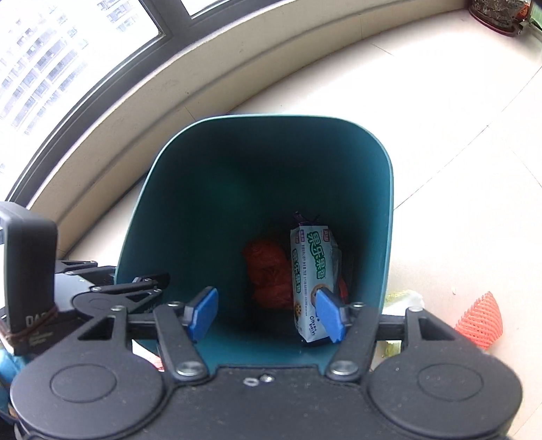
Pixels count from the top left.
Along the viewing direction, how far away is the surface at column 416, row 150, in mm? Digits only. 486
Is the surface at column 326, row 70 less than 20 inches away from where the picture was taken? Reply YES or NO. NO.
